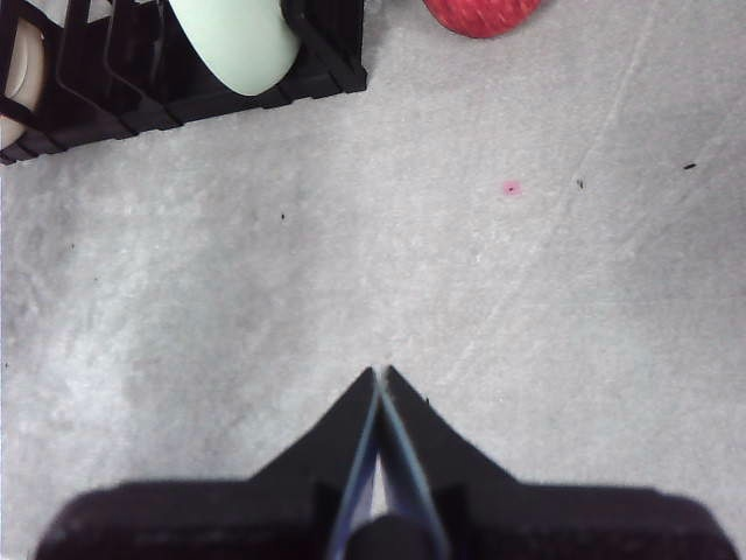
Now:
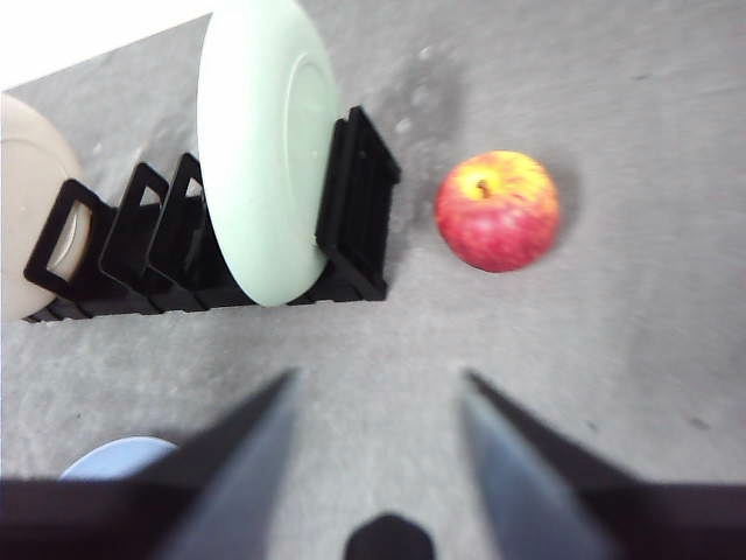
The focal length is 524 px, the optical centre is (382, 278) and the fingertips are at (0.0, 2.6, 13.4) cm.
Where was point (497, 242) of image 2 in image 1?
out of view
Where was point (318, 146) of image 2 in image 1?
out of view
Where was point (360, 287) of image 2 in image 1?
[338, 75]
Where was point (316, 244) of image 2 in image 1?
[283, 17]
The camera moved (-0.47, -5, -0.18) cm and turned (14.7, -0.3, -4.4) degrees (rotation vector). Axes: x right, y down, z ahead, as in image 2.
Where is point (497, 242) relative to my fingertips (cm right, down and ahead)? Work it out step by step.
In image 1: out of view, so can't triangulate
Estimated depth ~ 30.8 cm
Right of the camera = (x - centre x) * depth / focal length = (497 - 382) * 30.8 / 524 = 6.8 cm
Down from the camera = (y - centre y) * depth / focal length = (242 - 278) * 30.8 / 524 = -2.1 cm
From the fingertips = (right, down, depth) - fingertips = (6.8, -2.1, 30.8) - (0.0, 2.6, 13.4) = (6.8, -4.7, 17.4) cm
Between the fingers? no
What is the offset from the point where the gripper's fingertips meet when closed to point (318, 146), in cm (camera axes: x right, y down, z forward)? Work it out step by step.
In image 1: out of view, so can't triangulate
Estimated depth ~ 34.0 cm
Right of the camera = (x - centre x) * depth / focal length = (318 - 382) * 34.0 / 524 = -4.2 cm
Down from the camera = (y - centre y) * depth / focal length = (146 - 278) * 34.0 / 524 = -8.6 cm
From the fingertips = (right, down, depth) - fingertips = (-4.2, -8.6, 34.0) - (0.0, 2.6, 13.4) = (-4.2, -11.2, 20.6) cm
Between the fingers? no
